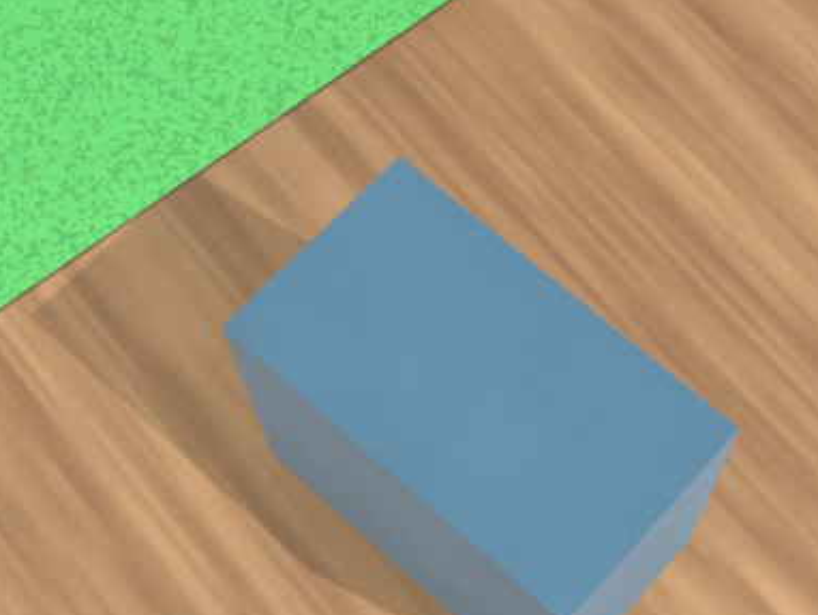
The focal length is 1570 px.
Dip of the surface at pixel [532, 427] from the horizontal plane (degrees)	0
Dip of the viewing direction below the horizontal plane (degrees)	66
